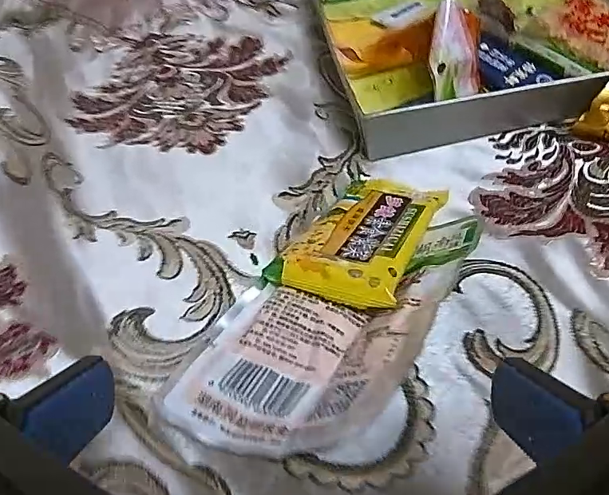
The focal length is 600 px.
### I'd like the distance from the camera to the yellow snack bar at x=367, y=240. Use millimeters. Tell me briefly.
269 millimetres from the camera.

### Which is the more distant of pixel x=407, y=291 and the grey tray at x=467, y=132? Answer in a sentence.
The more distant is the grey tray at x=467, y=132.

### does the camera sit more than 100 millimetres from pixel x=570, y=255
yes

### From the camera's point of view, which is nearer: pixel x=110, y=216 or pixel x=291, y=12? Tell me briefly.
pixel x=110, y=216

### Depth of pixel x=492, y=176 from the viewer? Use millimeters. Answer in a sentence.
Pixel x=492, y=176 sits about 322 millimetres away.

